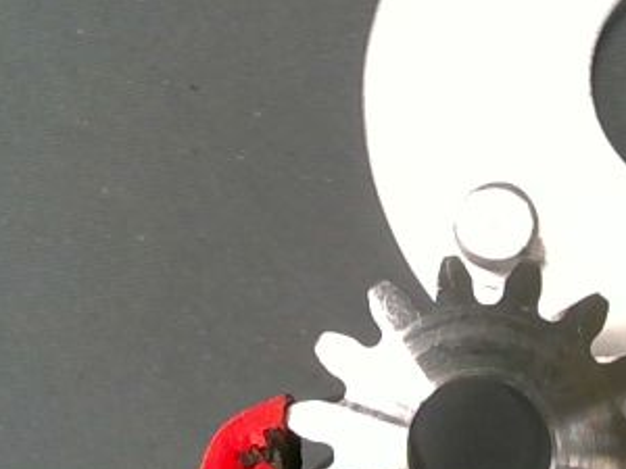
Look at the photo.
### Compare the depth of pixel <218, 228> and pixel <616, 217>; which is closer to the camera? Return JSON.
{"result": "pixel <616, 217>"}

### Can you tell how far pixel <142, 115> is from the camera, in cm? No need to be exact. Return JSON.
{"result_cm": 17}

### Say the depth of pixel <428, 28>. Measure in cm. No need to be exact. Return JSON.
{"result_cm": 16}

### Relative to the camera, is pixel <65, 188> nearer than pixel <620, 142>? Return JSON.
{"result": false}

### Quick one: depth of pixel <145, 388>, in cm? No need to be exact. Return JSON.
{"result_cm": 16}

